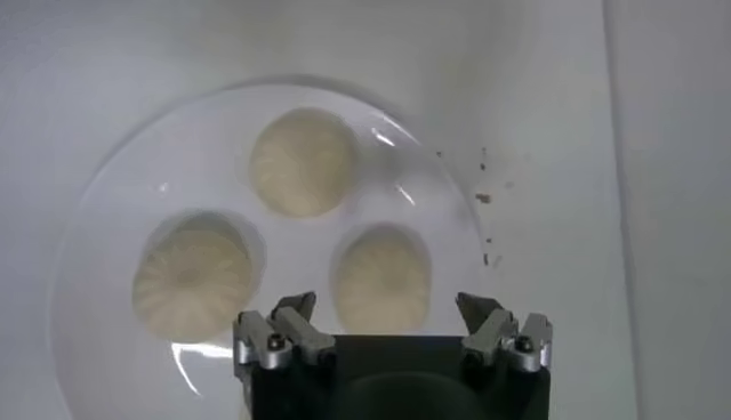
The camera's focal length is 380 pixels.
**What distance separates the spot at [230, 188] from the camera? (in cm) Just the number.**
28.6

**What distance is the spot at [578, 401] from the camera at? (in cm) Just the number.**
32.8

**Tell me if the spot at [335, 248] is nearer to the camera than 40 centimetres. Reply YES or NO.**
YES.

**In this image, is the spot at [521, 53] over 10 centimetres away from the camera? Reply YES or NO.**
YES.

